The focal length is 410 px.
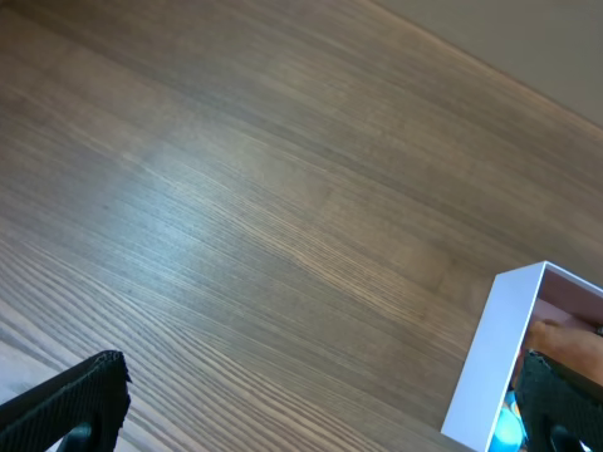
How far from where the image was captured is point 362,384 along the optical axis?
1.405 ft

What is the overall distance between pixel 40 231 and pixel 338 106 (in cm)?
37.1

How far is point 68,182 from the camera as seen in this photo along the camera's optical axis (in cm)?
46.6

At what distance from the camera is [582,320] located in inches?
18.15

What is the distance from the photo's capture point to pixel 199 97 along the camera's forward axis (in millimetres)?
510

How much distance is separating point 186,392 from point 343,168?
0.989 feet

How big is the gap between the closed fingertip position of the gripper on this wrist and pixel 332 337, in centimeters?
35.7

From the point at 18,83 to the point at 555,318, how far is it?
69.3cm

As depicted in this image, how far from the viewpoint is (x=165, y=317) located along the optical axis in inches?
17.06

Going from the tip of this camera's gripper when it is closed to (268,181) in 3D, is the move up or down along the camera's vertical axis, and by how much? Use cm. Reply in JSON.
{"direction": "up", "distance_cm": 8.6}

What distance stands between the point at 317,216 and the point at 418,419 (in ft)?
0.81

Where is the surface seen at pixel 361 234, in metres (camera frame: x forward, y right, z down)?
(0.475, 0.070, 0.010)

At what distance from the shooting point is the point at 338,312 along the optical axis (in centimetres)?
44.8

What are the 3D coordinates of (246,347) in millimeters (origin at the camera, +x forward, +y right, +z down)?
(431, -57, 127)

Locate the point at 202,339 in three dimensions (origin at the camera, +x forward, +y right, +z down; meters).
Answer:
(0.430, -0.102, 0.118)

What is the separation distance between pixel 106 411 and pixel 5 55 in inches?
22.60

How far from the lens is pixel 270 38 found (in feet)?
1.78

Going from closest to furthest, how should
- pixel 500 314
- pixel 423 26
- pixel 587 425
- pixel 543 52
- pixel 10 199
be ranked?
pixel 587 425 → pixel 500 314 → pixel 10 199 → pixel 543 52 → pixel 423 26

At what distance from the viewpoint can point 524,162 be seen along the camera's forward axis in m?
0.52

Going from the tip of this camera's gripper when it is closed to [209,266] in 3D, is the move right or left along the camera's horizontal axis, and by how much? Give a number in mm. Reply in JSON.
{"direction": "left", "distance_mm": 104}

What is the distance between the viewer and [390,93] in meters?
0.53

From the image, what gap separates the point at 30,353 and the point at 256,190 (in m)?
0.28

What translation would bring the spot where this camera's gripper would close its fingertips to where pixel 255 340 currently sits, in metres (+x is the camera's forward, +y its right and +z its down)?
(0.338, -0.052, 0.087)

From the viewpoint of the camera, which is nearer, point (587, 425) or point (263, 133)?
point (587, 425)

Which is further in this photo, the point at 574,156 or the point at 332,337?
the point at 574,156

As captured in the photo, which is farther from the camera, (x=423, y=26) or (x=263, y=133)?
(x=423, y=26)

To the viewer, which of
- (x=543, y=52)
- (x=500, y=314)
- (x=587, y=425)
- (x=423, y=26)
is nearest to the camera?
(x=587, y=425)
